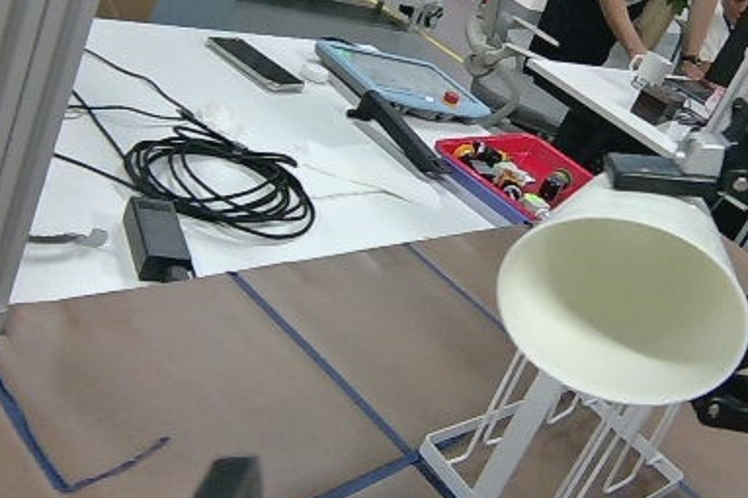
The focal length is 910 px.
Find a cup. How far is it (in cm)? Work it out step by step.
Position in the image: (622, 299)
Endpoints: (556, 208), (704, 393)
Size in pixels = sqrt((704 - 556)^2 + (393 - 208)^2) = 237 px
Real size ≈ 8.2 cm
Depth = focal length * real size / size in pixels = 910 * 8.2 / 237 = 31.5 cm
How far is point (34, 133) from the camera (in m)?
0.54
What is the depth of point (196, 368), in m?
0.67
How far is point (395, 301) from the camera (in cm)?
87.4
